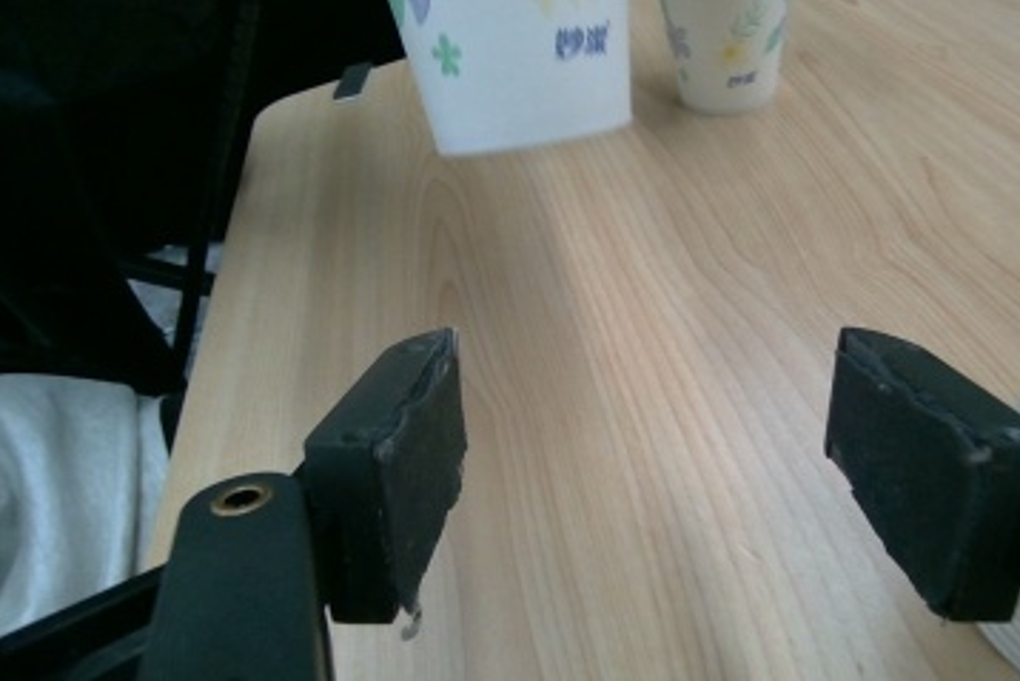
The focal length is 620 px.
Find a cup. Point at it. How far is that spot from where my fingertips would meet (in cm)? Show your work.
Where the fingertips would meet: pixel (646, 375), depth ≈ 11.2 cm
Cup: pixel (725, 32), depth ≈ 29.7 cm
Ahead = object depth - fingertip depth = 29.7 - 11.2 = 18.5 cm
Right of the fingertips ≈ 5.3 cm
Down from the fingertips ≈ -15.4 cm
Distance = √(ahead² + right² + down²) = √(18.5² + 5.3² + (-15.4)²) = 24.6 cm
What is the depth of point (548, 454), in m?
0.22
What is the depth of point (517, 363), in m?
0.25
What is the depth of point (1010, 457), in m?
0.06
